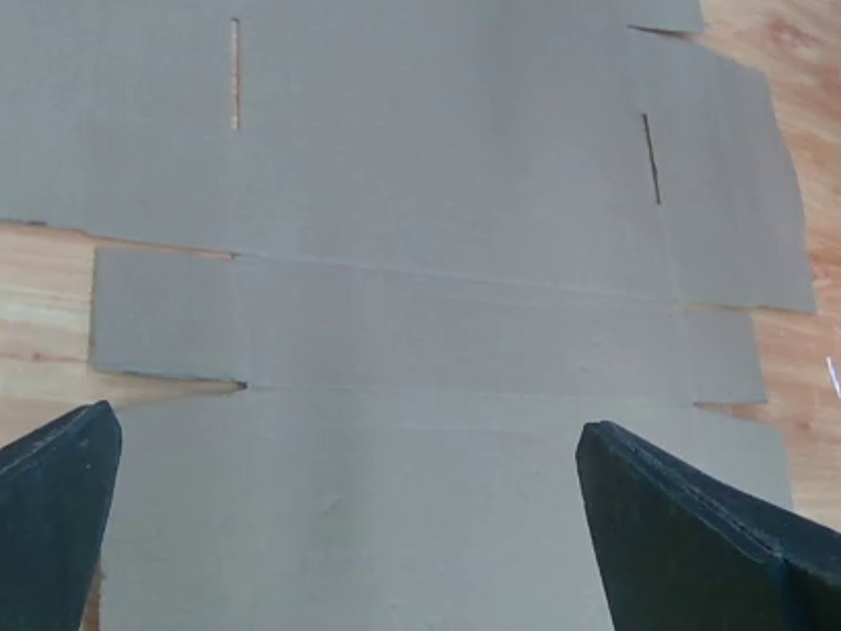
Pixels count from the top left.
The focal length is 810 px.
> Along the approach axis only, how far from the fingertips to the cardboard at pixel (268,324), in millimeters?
142 mm
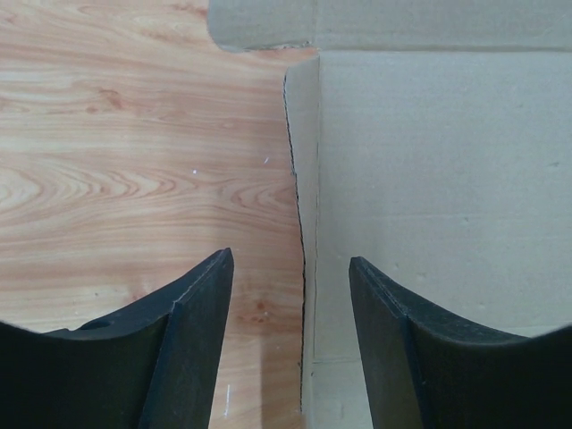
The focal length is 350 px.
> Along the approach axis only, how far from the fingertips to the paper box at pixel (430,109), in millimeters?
74 mm
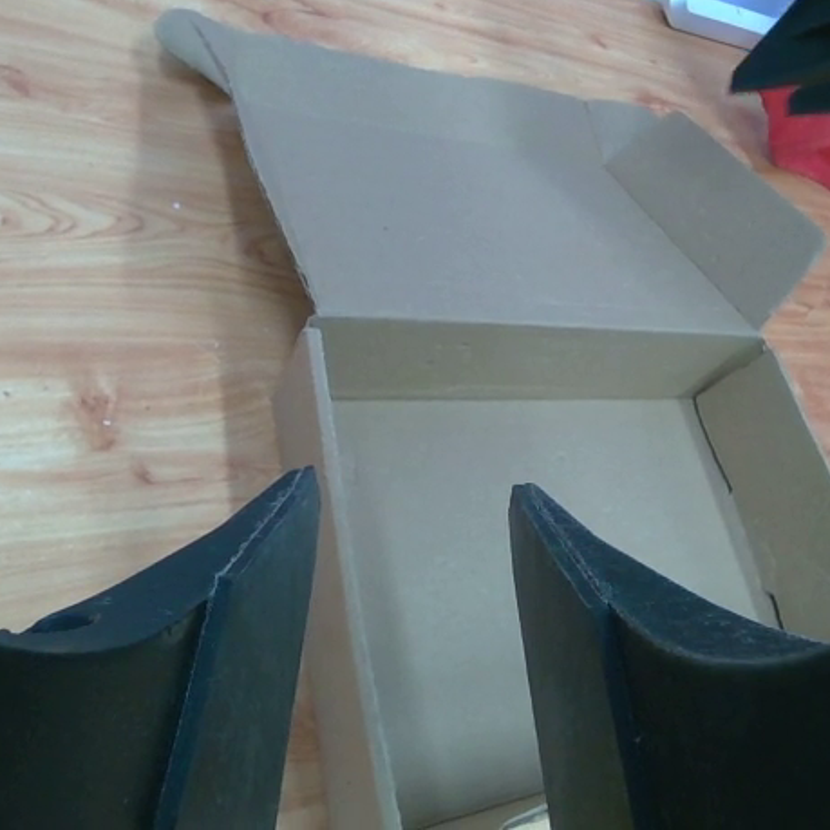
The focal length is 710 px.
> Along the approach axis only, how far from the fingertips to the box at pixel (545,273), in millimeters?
201 mm
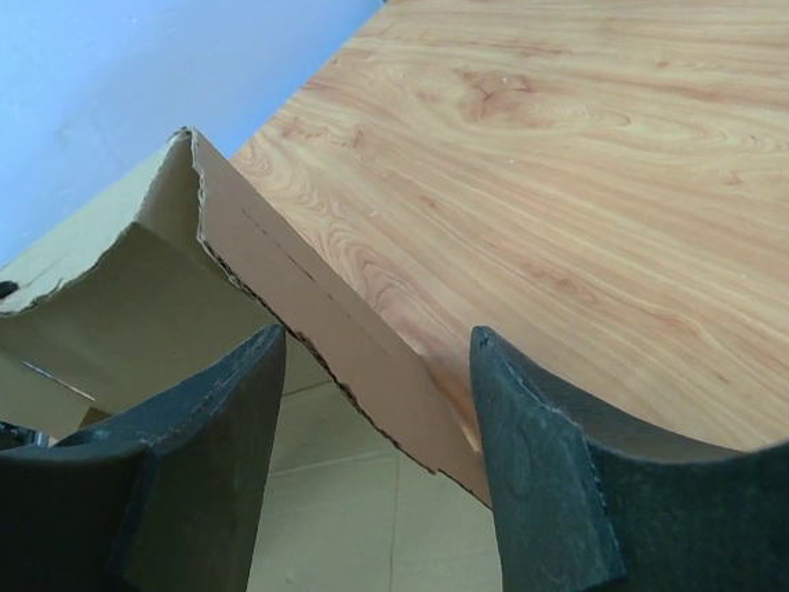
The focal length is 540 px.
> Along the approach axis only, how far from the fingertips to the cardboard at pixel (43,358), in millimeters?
98 mm
